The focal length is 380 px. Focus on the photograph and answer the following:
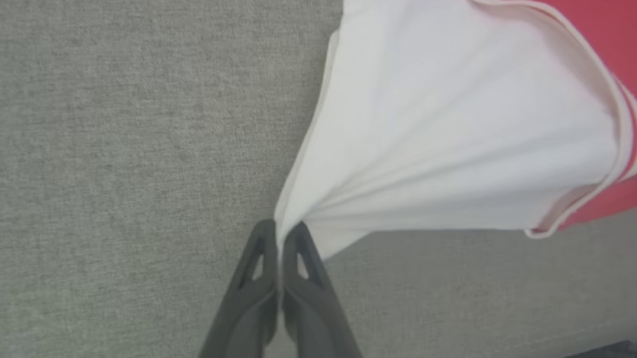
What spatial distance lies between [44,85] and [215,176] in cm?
8.4

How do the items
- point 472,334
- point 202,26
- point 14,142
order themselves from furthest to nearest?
point 472,334
point 202,26
point 14,142

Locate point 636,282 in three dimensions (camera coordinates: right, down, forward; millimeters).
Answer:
(196, 63, 232)

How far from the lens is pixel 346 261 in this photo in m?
0.18

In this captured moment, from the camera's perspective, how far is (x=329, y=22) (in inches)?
7.61

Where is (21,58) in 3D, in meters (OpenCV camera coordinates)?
(-0.130, -0.054, 0.157)

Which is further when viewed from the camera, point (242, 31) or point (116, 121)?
point (242, 31)

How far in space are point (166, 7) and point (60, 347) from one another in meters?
0.16

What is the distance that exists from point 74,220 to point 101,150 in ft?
0.10

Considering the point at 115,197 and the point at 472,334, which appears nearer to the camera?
the point at 115,197

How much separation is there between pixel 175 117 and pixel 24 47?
0.240 feet

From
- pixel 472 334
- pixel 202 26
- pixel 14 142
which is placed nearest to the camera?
pixel 14 142

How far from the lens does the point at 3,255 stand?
14.3 centimetres

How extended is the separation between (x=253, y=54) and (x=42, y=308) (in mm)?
146

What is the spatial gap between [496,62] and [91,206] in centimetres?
19.5

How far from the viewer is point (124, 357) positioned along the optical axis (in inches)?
6.02

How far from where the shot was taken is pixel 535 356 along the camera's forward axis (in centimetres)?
21.8

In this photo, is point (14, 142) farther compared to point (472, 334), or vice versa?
point (472, 334)

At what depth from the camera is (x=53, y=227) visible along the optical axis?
149 mm

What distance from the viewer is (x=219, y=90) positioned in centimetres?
17.4

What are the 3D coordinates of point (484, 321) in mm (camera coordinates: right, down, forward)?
(90, 77, 203)

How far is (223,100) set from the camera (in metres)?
0.17

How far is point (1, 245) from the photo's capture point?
0.14 metres
